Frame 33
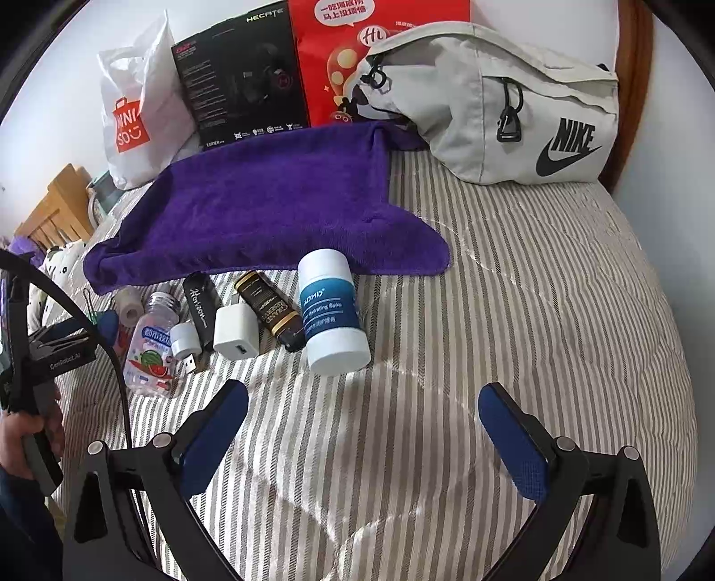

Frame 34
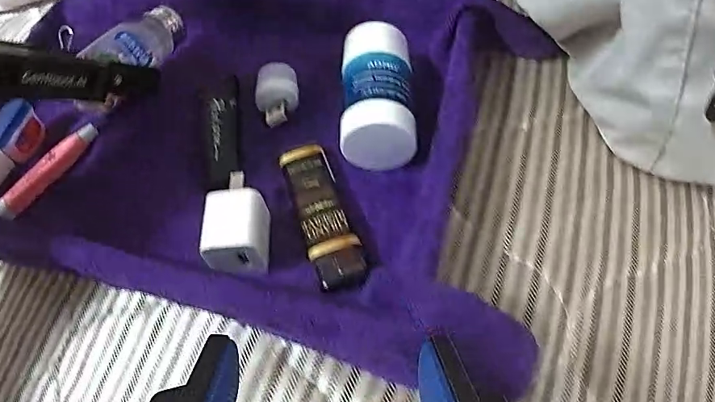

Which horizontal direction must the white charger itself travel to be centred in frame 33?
right
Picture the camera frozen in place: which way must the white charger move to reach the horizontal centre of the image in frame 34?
right
